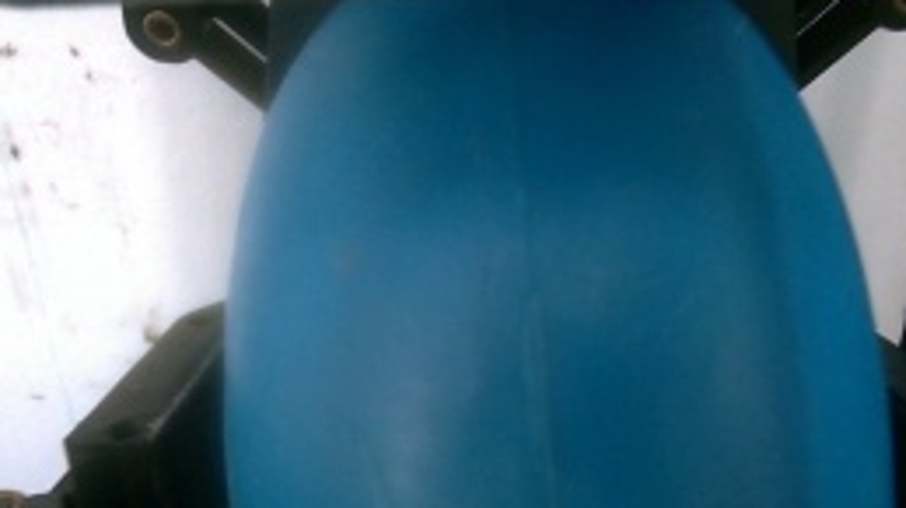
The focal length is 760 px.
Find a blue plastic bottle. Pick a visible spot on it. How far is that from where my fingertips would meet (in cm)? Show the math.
Where the fingertips would meet: pixel (506, 366), depth ≈ 11.2 cm
Blue plastic bottle: pixel (554, 362), depth ≈ 6.1 cm
Ahead = object depth - fingertip depth = 6.1 - 11.2 = -5.1 cm
Right of the fingertips ≈ -0.1 cm
Down from the fingertips ≈ -0.3 cm
Straight-line distance = sqrt(ahead^2 + right^2 + down^2) = sqrt((-5.1)^2 + (-0.1)^2 + (-0.3)^2) = 5.1 cm
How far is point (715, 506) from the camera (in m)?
0.060
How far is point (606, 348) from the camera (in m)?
0.060
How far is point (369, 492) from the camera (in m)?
0.062
